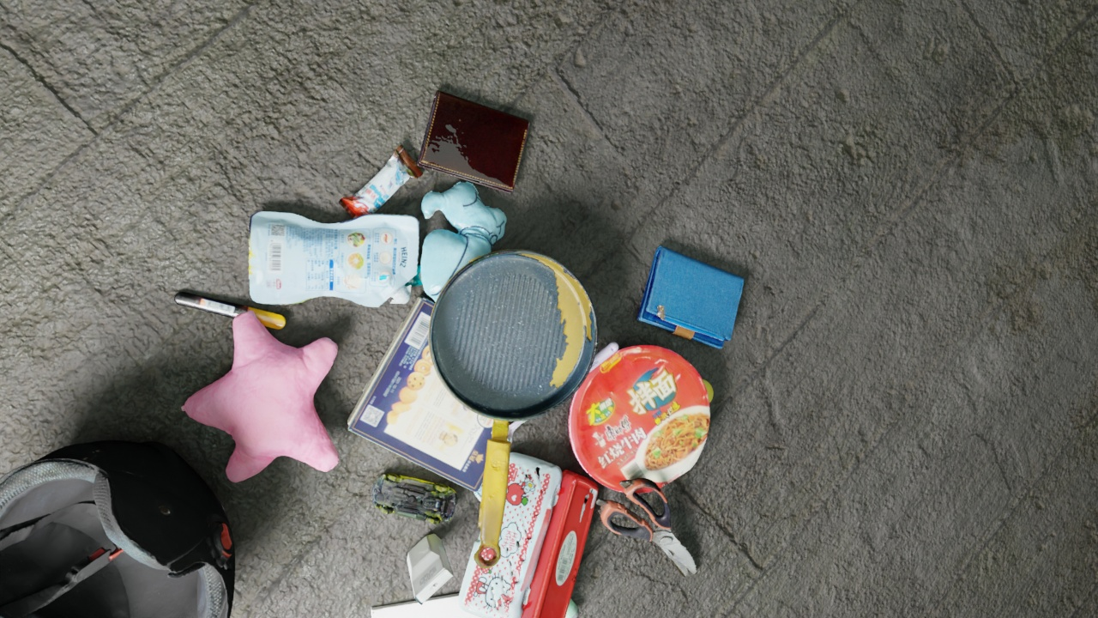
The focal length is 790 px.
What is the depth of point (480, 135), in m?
0.951
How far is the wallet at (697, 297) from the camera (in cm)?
105.1
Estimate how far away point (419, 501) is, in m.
0.959
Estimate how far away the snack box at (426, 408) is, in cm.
96.8
